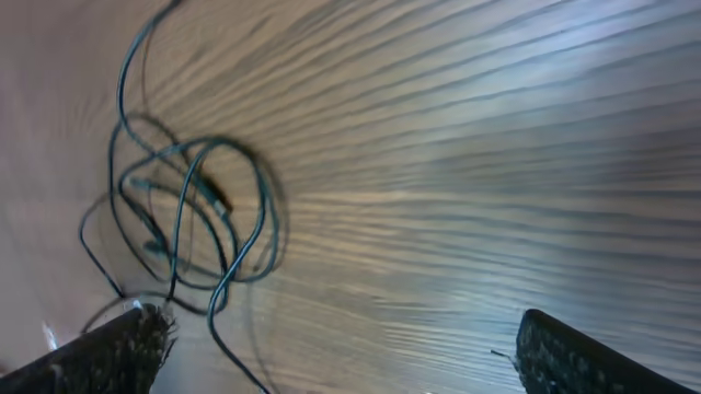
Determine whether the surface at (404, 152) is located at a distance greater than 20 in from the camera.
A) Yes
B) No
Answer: B) No
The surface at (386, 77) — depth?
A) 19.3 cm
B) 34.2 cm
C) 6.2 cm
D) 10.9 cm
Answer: A) 19.3 cm
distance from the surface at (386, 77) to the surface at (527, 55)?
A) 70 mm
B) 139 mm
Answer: A) 70 mm
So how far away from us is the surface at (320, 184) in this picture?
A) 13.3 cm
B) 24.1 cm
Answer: B) 24.1 cm
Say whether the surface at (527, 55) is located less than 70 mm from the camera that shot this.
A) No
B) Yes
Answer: A) No
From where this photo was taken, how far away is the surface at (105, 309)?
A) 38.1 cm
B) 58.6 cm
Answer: B) 58.6 cm
